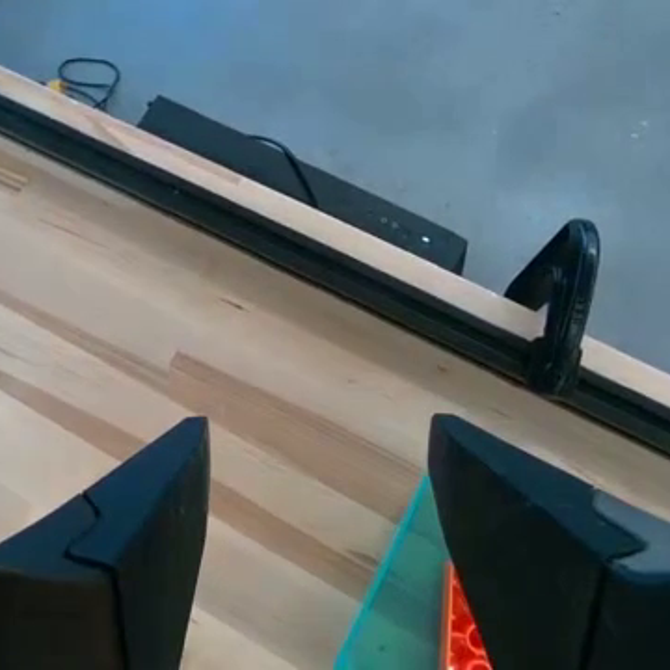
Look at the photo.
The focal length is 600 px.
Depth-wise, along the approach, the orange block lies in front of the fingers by 129mm.
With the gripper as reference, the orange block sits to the right.
